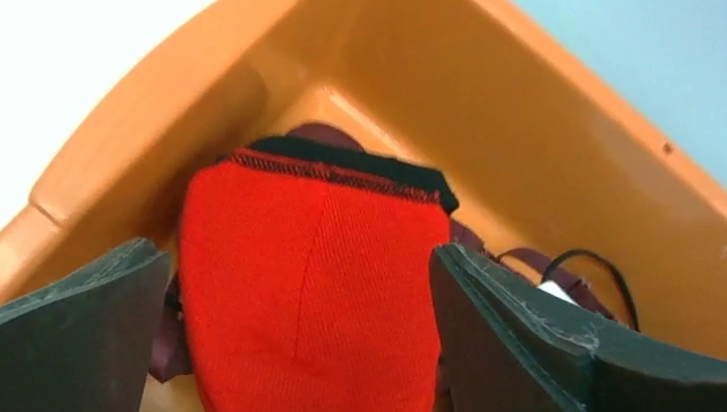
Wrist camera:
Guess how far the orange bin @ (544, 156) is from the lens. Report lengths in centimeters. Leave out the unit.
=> 31.6
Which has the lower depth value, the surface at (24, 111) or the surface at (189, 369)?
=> surface at (189, 369)
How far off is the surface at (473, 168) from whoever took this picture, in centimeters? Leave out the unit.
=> 34.3
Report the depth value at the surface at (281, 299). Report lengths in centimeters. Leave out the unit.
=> 22.1
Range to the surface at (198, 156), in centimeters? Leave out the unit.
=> 22.9
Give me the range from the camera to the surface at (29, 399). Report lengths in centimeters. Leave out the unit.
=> 7.6
